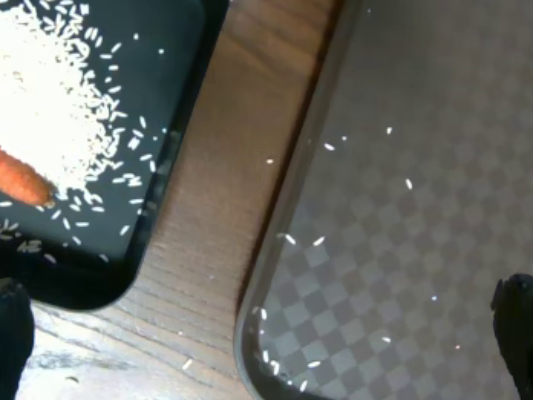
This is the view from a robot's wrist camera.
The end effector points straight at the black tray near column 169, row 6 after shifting 5 cm to the left and 1 cm up.
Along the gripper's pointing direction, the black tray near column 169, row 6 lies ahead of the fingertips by 22 cm.
